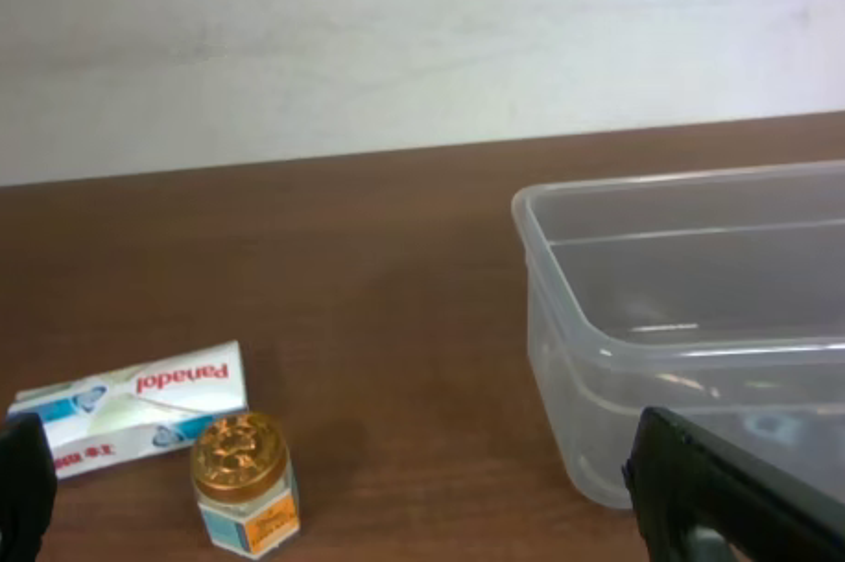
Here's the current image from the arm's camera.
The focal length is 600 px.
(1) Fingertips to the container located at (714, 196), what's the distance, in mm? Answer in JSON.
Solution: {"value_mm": 280}
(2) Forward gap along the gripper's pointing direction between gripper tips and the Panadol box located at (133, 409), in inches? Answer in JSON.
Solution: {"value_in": 6.2}
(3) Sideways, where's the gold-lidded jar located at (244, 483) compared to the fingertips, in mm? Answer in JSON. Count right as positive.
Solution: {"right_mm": -40}
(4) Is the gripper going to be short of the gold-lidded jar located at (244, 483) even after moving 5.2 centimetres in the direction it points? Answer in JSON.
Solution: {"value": true}
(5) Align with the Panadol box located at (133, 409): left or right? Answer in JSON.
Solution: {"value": "left"}
